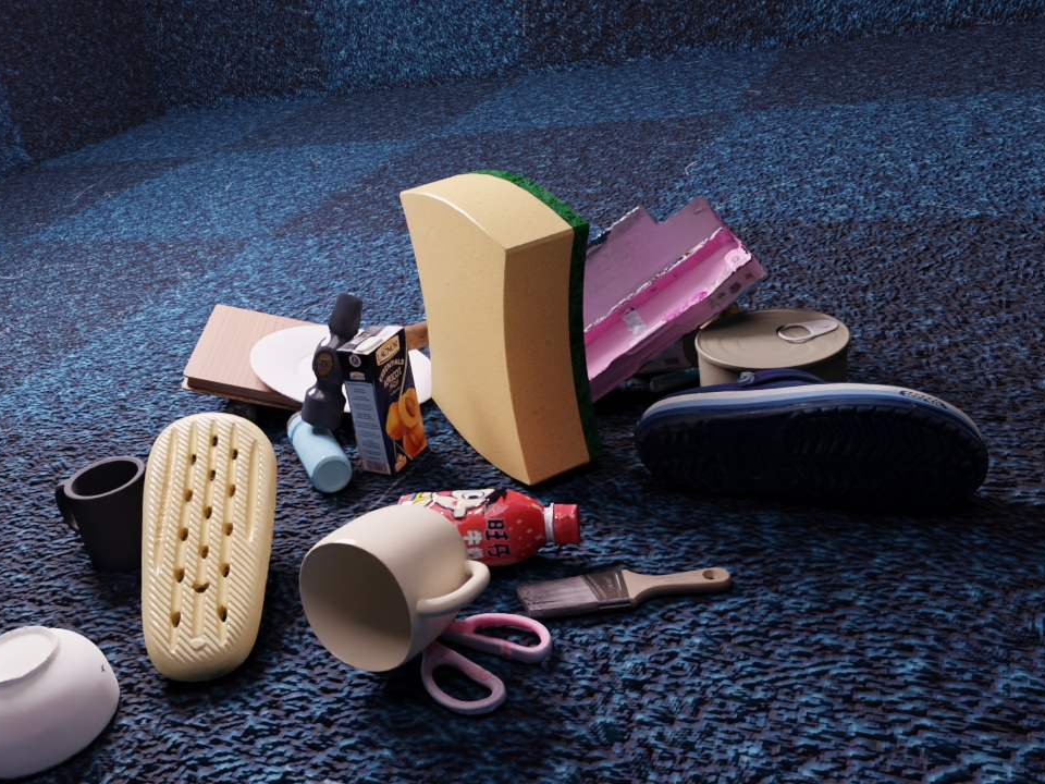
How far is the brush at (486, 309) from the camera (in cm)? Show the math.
Edge pixels: (486, 172), (538, 484)
True size across the line of sight: about 28.2 cm
Apparent size = sqrt((538 - 486)^2 + (484 - 172)^2) = 316 px
Focal length: about 1000 px
Distance from the camera = focal length * true size / apparent size = 1000 * 28.2 / 316 = 89.2 cm
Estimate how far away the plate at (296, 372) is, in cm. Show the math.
Edge pixels: (250, 364), (430, 364)
True size across the line of sight: about 19.9 cm
Apparent size = 430 - 250 = 180 px
Distance from the camera = focal length * true size / apparent size = 1000 * 19.9 / 180 = 110.6 cm
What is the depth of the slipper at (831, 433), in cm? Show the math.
Edge pixels: (637, 421), (987, 459)
True size across the line of sight: about 27.6 cm
Apparent size = sqrt((987 - 637)^2 + (459 - 421)^2) = 352 px
Distance from the camera = focal length * true size / apparent size = 1000 * 27.6 / 352 = 78.4 cm
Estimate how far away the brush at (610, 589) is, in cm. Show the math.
Edge pixels: (521, 601), (729, 572)
True size across the line of sight: about 15.1 cm
Apparent size = sqrt((729 - 521)^2 + (601 - 572)^2) = 210 px
Distance from the camera = focal length * true size / apparent size = 1000 * 15.1 / 210 = 71.9 cm
